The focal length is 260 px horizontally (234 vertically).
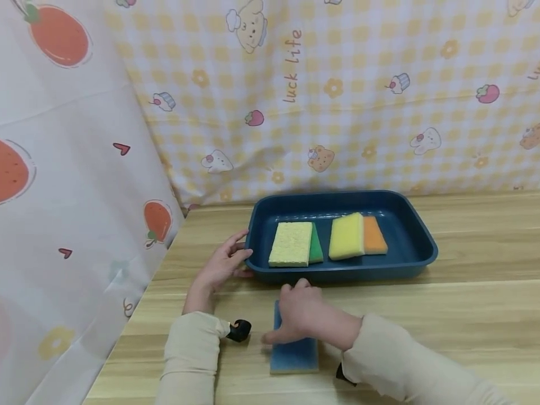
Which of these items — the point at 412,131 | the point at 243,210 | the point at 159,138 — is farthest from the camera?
the point at 243,210

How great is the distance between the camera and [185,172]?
660 millimetres

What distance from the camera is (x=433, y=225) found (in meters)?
0.56

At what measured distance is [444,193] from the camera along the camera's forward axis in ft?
2.16

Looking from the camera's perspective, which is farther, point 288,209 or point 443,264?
point 288,209

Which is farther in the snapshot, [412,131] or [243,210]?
[243,210]

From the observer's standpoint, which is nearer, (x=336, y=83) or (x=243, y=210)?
(x=336, y=83)

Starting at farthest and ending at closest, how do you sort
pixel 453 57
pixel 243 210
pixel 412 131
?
pixel 243 210
pixel 412 131
pixel 453 57

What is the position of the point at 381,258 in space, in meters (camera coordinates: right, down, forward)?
(0.219, 0.123, 0.494)

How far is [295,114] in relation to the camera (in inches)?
22.42

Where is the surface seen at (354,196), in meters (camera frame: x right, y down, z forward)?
(0.215, -0.018, 0.646)

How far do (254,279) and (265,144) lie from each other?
33.2 centimetres

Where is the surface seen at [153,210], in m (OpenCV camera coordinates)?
(-0.245, 0.019, 0.587)

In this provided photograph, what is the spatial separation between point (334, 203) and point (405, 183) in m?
0.19

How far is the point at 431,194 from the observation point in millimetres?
662

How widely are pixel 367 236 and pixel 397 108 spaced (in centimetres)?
30.3

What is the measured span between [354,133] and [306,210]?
237 mm

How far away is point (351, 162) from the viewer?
0.60 metres

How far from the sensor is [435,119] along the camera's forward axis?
54.1 centimetres

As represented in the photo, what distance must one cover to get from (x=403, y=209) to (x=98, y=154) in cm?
59.0

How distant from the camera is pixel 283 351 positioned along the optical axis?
0.38 metres

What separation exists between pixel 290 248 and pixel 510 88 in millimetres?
580

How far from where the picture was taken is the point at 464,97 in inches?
20.02
